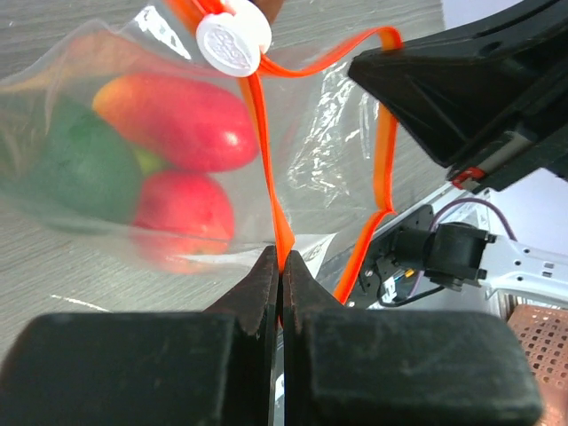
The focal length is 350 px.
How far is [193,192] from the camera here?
1.200ft

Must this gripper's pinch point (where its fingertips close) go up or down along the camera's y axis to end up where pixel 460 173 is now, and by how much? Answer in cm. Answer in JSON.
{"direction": "up", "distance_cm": 3.8}

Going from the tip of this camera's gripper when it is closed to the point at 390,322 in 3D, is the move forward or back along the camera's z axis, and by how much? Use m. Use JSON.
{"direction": "back", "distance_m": 0.115}

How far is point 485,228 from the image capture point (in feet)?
2.44

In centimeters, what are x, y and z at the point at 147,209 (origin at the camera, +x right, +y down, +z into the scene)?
(-13.6, -0.6, 34.5)

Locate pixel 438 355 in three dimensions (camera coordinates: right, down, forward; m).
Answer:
(0.014, 0.013, 0.032)

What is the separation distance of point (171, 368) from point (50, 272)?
340mm

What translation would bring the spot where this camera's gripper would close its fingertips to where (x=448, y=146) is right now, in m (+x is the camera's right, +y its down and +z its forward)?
(0.092, -0.054, 0.039)

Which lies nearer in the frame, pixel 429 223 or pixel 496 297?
pixel 429 223

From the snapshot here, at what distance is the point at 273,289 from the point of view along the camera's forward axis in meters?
0.10

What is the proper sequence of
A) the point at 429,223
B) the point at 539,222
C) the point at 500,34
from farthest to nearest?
the point at 539,222, the point at 429,223, the point at 500,34

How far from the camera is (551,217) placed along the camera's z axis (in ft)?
2.16

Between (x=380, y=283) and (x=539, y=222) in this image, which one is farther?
(x=539, y=222)

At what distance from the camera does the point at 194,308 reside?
1.267ft

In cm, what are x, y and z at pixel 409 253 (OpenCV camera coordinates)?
(19.0, 5.9, 52.8)

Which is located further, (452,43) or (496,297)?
(496,297)

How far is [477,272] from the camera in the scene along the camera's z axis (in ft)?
1.42

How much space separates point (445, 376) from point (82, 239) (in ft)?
1.15

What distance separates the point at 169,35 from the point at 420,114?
273mm

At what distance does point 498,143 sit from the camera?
6.10 inches

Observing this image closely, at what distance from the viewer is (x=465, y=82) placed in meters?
0.16

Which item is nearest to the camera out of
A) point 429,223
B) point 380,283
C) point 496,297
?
point 380,283

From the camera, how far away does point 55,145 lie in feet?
0.98

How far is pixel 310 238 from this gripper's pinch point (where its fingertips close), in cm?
32.3

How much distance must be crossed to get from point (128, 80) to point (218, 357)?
354mm

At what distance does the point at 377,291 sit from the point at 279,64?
0.36 metres

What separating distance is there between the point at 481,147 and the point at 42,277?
1.140 feet
